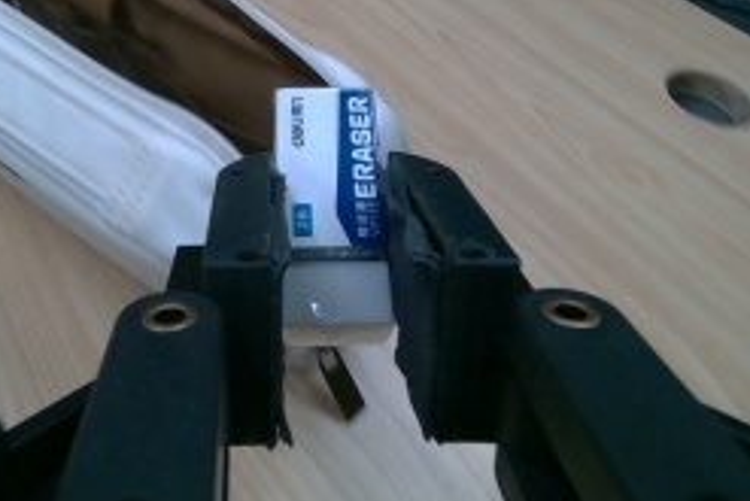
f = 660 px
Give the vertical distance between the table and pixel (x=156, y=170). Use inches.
4.0 inches
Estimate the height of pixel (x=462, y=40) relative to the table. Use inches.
0.0 inches
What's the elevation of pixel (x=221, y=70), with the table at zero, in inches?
3.1 inches
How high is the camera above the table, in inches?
9.0 inches
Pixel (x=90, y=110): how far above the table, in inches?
4.1 inches
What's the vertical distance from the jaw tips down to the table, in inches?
5.7 inches
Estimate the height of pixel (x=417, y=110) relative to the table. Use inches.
0.0 inches
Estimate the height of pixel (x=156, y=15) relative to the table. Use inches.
3.4 inches
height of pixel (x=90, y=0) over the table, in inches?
3.2 inches
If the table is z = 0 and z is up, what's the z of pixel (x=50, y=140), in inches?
3.8 inches
